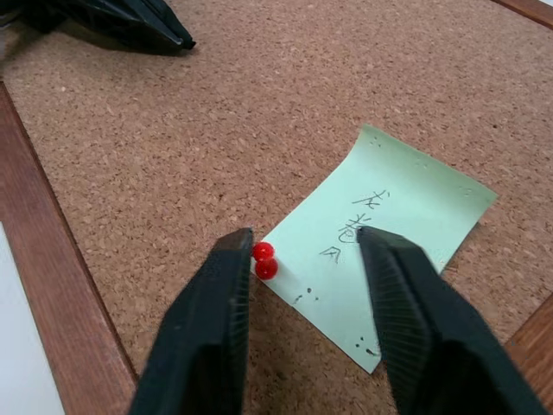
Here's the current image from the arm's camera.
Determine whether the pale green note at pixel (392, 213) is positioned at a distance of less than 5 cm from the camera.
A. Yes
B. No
B.
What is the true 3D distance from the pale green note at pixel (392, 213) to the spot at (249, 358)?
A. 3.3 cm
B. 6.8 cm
B.
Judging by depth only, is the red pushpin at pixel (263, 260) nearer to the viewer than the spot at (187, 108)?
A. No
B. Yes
B.
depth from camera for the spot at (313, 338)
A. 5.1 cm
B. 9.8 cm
B.
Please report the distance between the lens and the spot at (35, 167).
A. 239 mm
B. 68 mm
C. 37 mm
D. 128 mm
D.
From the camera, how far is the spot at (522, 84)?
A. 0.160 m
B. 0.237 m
A.
